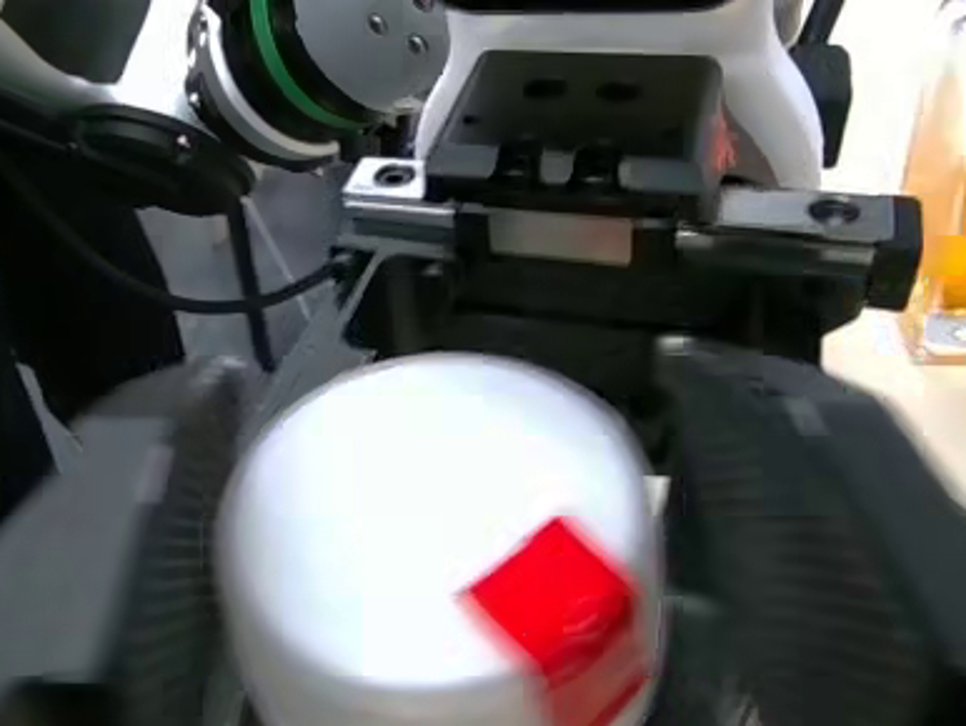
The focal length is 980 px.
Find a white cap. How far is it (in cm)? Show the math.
Pixel: (444, 577)
Edge pixels: (223, 595), (659, 595)
Size in pixels = 659 - 223 = 436 px
Real size ≈ 3.6 cm
Distance = focal length * real size / size in pixels = 980 * 3.6 / 436 = 8.1 cm
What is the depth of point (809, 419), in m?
0.074
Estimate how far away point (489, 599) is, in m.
0.076
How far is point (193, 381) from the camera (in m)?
0.084
